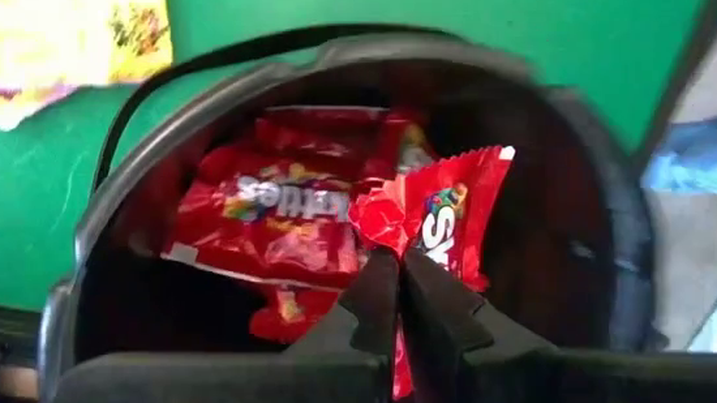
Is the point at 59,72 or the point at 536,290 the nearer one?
the point at 536,290

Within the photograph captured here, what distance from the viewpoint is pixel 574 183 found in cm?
13.1

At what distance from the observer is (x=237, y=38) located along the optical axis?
208mm

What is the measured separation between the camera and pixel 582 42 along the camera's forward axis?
0.813 ft

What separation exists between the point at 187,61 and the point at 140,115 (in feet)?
0.12

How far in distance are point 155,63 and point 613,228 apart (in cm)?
20.2

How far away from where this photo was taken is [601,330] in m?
0.14

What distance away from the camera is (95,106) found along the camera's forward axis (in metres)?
0.20

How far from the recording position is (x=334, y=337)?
0.06 metres

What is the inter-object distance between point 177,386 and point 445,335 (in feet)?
0.14

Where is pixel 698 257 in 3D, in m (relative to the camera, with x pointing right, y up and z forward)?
(1.137, -0.187, 1.392)

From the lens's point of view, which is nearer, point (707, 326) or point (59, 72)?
point (59, 72)

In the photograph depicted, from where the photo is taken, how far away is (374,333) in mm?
63

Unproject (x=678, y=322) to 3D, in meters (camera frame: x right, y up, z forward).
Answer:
(1.124, -0.425, 1.463)

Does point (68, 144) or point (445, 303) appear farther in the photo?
point (68, 144)

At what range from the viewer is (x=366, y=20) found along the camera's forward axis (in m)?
0.22

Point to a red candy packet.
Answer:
[456, 213]

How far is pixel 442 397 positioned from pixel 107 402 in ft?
0.17
